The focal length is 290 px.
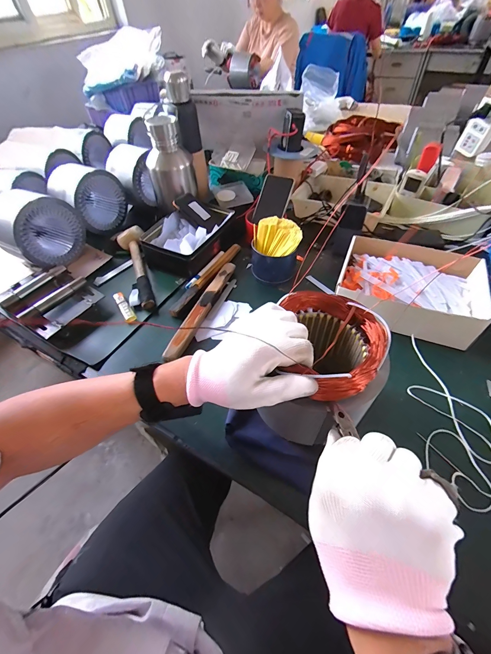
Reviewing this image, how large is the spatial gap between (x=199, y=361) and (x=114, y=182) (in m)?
0.67

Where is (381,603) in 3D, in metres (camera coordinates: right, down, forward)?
(0.082, 0.166, 0.171)

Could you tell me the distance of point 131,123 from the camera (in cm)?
95.4

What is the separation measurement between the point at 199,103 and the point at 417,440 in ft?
3.01

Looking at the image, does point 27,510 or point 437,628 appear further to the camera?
point 27,510

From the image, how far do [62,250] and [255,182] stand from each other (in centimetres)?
56.2

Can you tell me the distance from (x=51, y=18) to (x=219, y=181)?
163.4cm

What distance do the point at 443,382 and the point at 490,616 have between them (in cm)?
28.2

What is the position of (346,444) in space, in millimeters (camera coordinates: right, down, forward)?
(79, 92, 223)

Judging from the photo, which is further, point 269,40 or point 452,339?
point 269,40

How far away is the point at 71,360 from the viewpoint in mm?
520

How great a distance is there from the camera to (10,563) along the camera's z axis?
906mm

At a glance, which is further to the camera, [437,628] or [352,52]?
[352,52]

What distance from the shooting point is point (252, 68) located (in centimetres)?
144.4

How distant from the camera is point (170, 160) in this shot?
0.72 meters

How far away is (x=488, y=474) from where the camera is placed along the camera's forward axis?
0.36 meters

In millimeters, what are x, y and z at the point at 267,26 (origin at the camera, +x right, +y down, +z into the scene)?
(128, -1742, 1652)

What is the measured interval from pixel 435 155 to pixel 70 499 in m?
1.55

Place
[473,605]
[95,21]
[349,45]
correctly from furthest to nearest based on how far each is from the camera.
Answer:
[349,45]
[95,21]
[473,605]

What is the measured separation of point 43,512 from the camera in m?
1.01

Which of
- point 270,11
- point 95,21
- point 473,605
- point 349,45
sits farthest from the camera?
point 349,45

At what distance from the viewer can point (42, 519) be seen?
1.00 m

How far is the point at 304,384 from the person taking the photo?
0.26m
